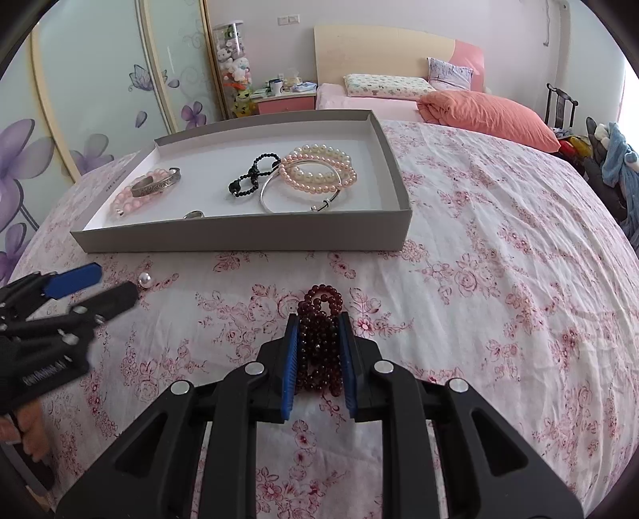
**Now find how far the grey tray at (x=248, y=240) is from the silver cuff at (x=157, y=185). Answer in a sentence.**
Going straight from the silver cuff at (x=157, y=185) to the grey tray at (x=248, y=240) covers 156 mm.

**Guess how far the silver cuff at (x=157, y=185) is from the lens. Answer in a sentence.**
In this image, the depth of the silver cuff at (x=157, y=185) is roughly 214 mm.

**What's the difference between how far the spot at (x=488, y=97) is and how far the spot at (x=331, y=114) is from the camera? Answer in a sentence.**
The camera's distance to the spot at (x=488, y=97) is greater than its distance to the spot at (x=331, y=114) by 527 mm.

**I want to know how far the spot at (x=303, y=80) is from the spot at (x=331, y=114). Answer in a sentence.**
The Euclidean distance from the spot at (x=303, y=80) to the spot at (x=331, y=114) measures 1958 mm.

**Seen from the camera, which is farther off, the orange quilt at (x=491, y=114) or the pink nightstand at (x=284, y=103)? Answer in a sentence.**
Of the orange quilt at (x=491, y=114) and the pink nightstand at (x=284, y=103), the one with the larger depth is the pink nightstand.

